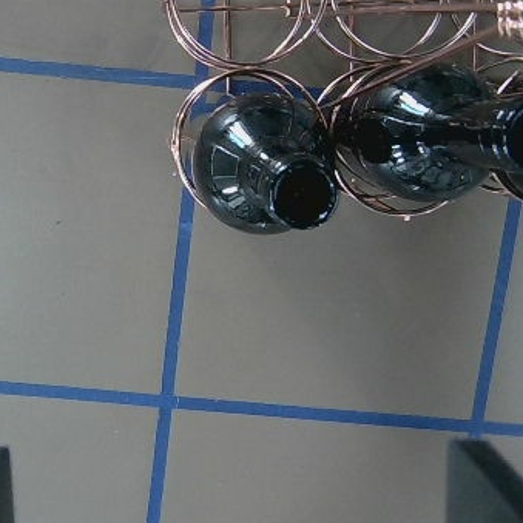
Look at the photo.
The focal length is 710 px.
[request] Looking down from my wrist, is the wine bottle near x=258, y=136 off to my left? Reply YES or NO.
[reply] NO
[request] on the wrist cam picture how far up or down is the wine bottle near x=258, y=136 from where the fingers aim
Measure in m. Answer in a sentence.
[reply] Shift 0.069 meters up to line up.
[request] How much more must the gripper move forward for its fingers to be level with the wine bottle near x=258, y=136? Measure in m. Tell me briefly.
[reply] 0.191 meters in the pointing direction.
